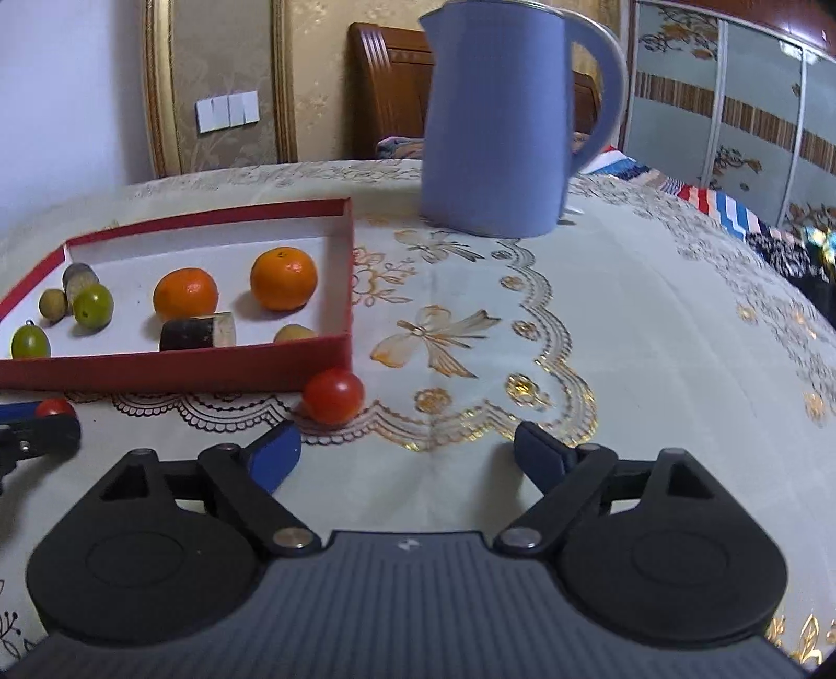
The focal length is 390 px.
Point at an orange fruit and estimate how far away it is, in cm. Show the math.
Location: (282, 277)
Opposite edges: (283, 246), (283, 311)
Size in the image = 311 − 246 = 65 px
True size ≈ 4.1 cm
Distance from the camera = focal length × true size / size in the image = 390 × 4.1 / 65 = 24.6 cm
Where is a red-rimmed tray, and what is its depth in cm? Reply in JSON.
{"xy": [129, 258], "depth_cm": 31.1}
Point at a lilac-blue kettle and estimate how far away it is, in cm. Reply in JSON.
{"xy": [500, 161], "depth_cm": 31.8}
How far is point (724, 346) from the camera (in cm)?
22.1
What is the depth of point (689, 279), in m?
0.303
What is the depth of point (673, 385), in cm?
19.2
